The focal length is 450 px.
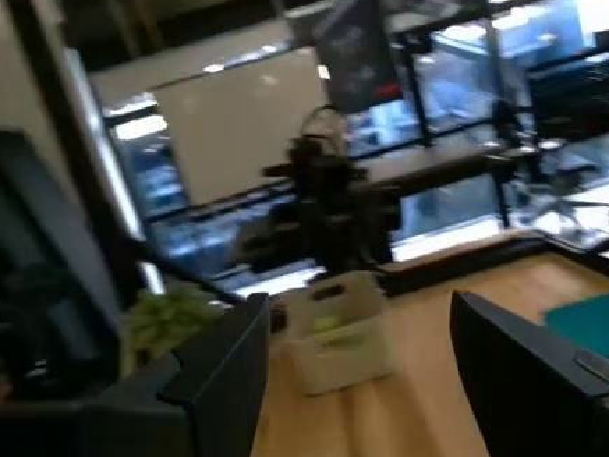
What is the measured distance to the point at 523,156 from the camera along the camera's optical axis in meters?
2.38

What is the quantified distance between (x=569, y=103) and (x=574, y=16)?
2011mm

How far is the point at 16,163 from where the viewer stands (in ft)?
9.54

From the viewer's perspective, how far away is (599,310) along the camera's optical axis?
45.4 centimetres

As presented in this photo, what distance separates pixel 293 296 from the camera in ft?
2.35

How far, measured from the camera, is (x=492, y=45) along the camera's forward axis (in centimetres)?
375.0

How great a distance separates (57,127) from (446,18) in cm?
383.6

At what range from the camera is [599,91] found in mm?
2233

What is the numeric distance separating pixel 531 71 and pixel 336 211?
2114 millimetres

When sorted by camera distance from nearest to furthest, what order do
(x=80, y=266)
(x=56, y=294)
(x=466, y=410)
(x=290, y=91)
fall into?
(x=466, y=410), (x=56, y=294), (x=80, y=266), (x=290, y=91)

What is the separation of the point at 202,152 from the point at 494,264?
319.8 centimetres

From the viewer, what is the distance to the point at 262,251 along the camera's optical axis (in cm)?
115.8

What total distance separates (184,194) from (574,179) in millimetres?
3054

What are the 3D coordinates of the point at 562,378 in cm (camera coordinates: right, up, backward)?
(3.7, -2.1, -6.3)

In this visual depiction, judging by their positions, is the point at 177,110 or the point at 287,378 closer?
the point at 287,378

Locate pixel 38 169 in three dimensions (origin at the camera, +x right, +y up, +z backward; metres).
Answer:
(-1.789, 0.398, -3.094)

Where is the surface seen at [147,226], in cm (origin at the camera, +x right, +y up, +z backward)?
(-132.1, 1.6, -385.3)

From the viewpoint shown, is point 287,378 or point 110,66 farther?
point 110,66

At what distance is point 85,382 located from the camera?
0.84 metres

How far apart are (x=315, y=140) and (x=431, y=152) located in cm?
88.7

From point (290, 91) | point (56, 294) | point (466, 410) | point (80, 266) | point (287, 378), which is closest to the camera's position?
point (466, 410)

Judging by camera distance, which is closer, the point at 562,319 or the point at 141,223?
the point at 562,319

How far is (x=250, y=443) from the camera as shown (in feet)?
0.28
